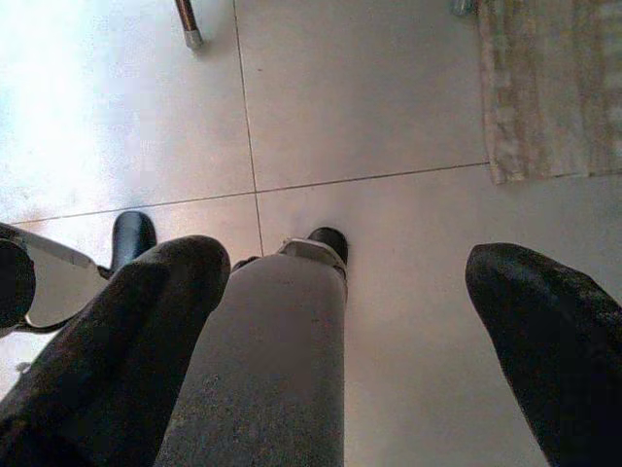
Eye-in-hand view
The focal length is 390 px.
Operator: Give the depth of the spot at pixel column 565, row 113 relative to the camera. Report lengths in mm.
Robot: 575mm.
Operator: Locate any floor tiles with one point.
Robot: column 389, row 117
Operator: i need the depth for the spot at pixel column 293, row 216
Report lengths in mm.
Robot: 606mm or so.
